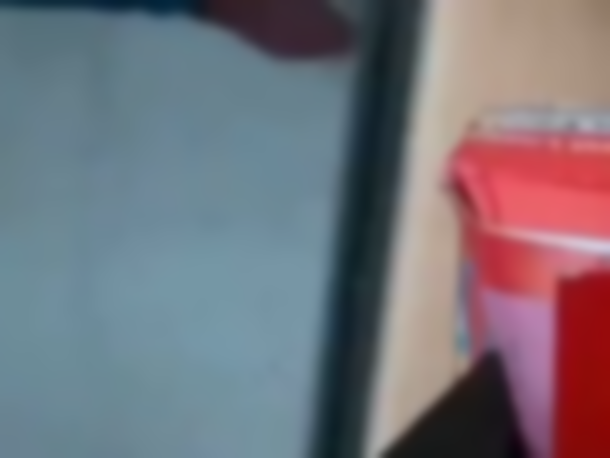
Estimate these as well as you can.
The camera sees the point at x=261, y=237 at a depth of one hundred twenty-four centimetres.
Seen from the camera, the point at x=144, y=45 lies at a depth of one hundred thirty centimetres.
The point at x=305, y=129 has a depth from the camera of one hundred twenty centimetres.
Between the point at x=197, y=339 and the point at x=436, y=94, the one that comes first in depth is the point at x=436, y=94.
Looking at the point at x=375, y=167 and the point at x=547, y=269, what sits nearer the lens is the point at x=547, y=269.
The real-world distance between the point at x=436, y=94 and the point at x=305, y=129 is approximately ninety-one centimetres.
